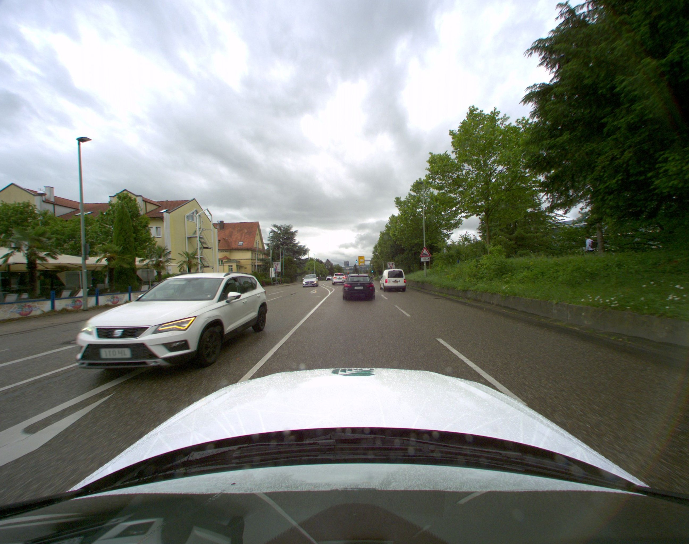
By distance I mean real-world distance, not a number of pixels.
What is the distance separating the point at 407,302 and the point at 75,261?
20.8m

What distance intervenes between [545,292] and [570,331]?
1897 millimetres

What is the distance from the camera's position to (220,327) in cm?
475

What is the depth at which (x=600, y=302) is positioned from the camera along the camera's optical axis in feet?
19.6

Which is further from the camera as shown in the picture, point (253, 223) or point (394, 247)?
point (253, 223)

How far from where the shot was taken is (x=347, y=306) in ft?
38.1

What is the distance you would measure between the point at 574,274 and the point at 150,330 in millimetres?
10082

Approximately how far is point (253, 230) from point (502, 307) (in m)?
69.0

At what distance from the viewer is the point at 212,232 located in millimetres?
44218

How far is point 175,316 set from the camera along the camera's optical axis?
404 centimetres

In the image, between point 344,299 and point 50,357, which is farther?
point 344,299

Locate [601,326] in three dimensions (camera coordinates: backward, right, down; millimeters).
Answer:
(-5966, 5833, 1283)

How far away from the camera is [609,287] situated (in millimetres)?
6581

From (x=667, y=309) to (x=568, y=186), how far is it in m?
3.45

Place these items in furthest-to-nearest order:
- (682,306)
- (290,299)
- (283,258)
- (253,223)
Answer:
(253,223)
(283,258)
(290,299)
(682,306)

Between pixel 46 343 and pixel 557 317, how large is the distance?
1361 cm

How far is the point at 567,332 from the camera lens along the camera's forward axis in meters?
6.22

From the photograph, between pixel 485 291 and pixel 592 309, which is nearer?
pixel 592 309

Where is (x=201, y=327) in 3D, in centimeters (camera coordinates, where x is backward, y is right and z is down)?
(-419, -240, 92)

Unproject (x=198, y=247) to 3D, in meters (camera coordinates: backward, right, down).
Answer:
(-39.91, -23.30, -3.45)

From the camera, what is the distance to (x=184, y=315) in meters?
4.12

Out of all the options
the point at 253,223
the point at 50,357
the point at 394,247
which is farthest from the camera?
the point at 253,223

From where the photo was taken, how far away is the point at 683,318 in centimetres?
449
